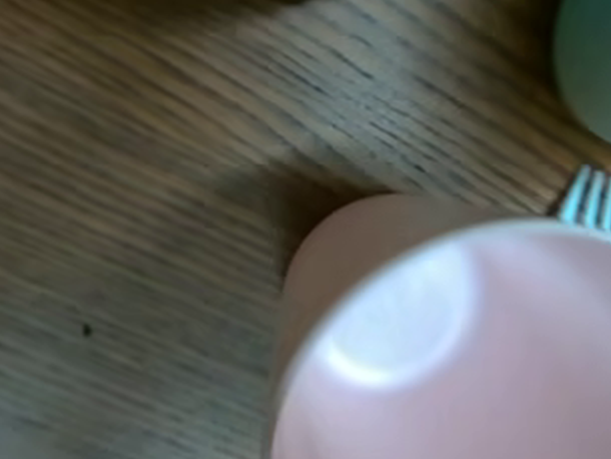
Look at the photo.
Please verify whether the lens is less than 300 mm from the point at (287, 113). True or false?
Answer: true
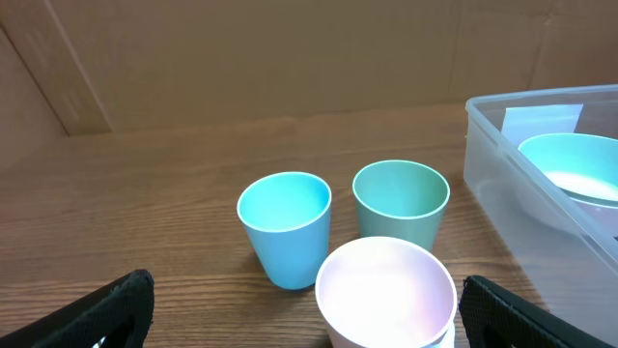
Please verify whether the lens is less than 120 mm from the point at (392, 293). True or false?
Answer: false
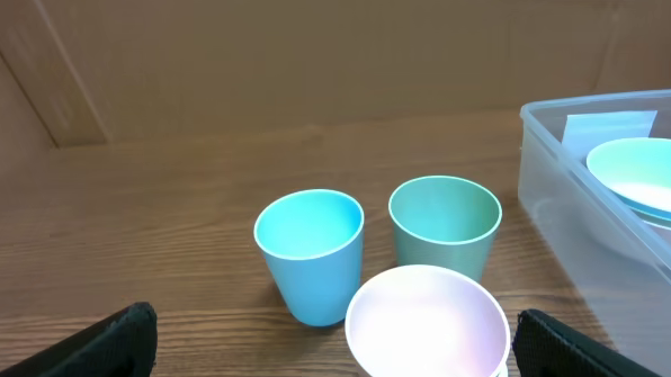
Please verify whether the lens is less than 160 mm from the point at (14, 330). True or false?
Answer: false
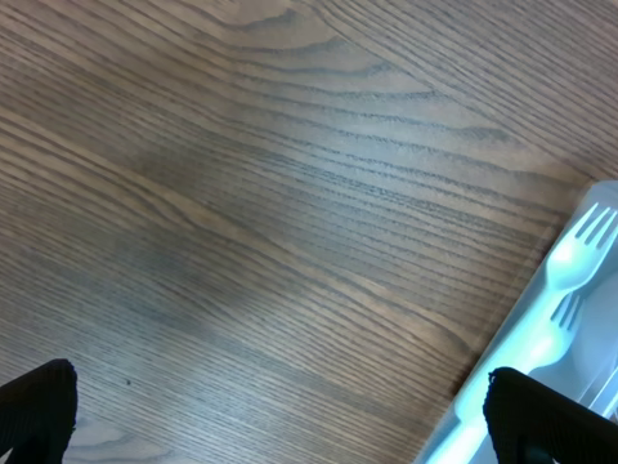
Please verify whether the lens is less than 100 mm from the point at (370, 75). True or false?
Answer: false
